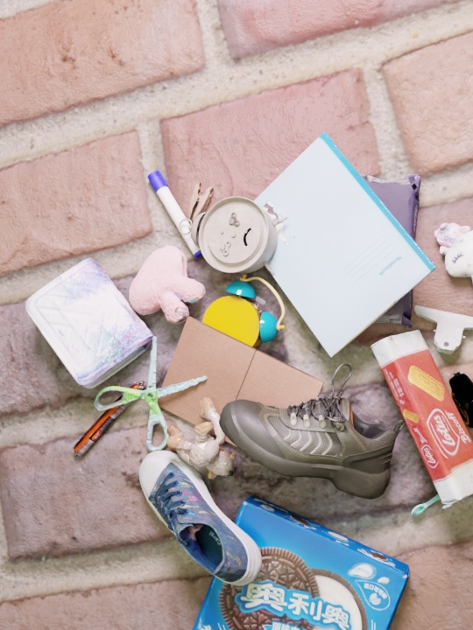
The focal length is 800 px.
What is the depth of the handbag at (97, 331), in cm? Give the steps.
Edge pixels: (54, 278), (121, 370)
Actual span across the view ≈ 16.4 cm
Apparent span = √((121 - 54)² + (370 - 278)²) = 114 px
Depth = focal length × actual span / apparent span = 800 × 16.4 / 114 = 115.1 cm
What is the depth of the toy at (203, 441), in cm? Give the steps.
Edge pixels: (170, 426), (214, 478)
Actual span across the view ≈ 9.4 cm
Apparent span = √((214 - 170)² + (478 - 426)²) = 68 px
Depth = focal length × actual span / apparent span = 800 × 9.4 / 68 = 110.6 cm
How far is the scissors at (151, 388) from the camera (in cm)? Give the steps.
Edge pixels: (206, 376), (147, 450)
Actual span across the view ≈ 13.4 cm
Apparent span = √((206 - 147)² + (450 - 376)²) = 95 px
Depth = focal length × actual span / apparent span = 800 × 13.4 / 95 = 112.8 cm
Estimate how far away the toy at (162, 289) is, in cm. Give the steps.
Edge pixels: (183, 252), (137, 313)
Actual span across the view ≈ 10.8 cm
Apparent span = √((183 - 137)² + (313 - 252)²) = 76 px
Depth = focal length × actual span / apparent span = 800 × 10.8 / 76 = 113.7 cm
